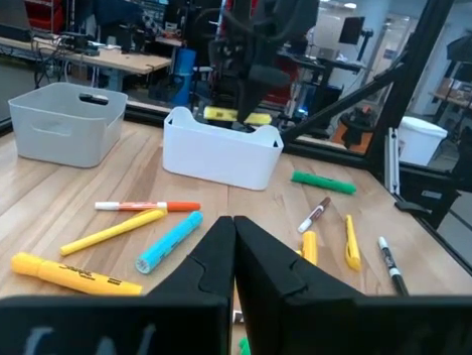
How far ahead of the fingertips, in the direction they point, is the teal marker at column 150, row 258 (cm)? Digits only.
18.0
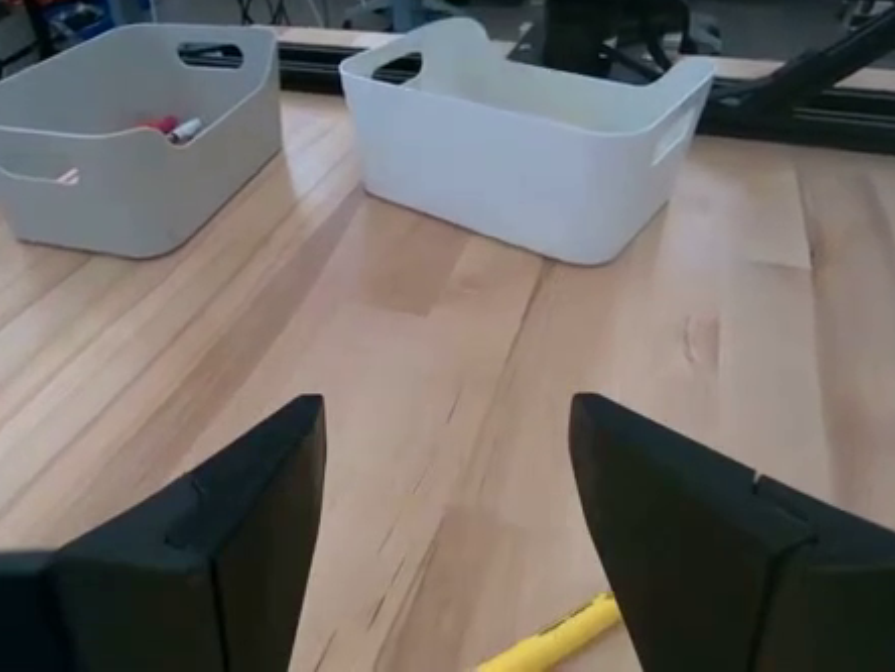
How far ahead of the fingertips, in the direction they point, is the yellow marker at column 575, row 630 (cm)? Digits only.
6.2
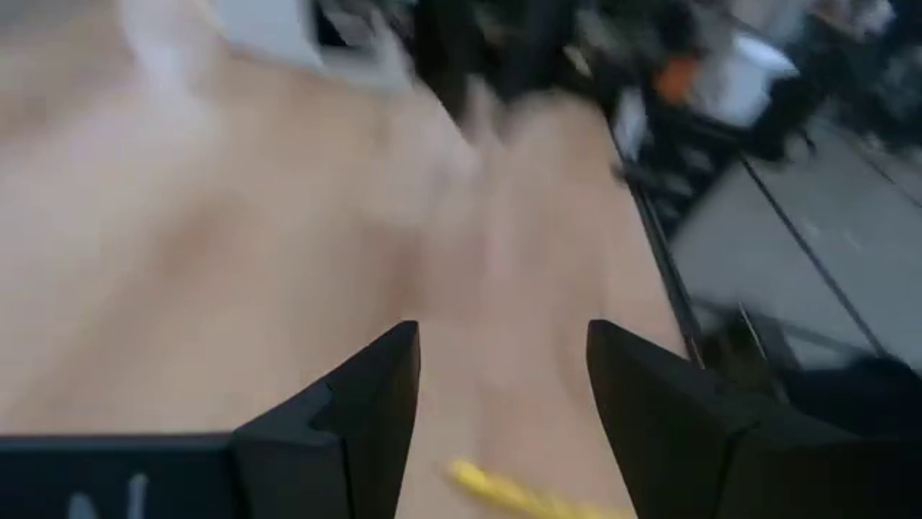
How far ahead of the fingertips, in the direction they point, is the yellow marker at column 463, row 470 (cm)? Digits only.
7.9
